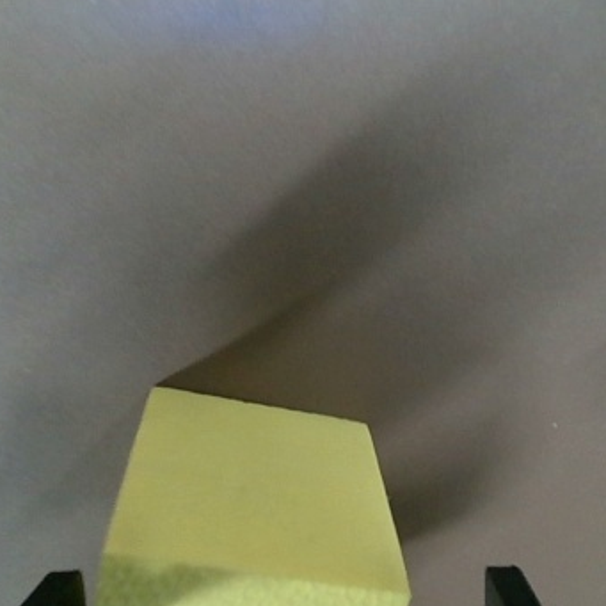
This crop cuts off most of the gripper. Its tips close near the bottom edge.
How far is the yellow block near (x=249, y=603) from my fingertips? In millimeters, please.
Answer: 37 mm
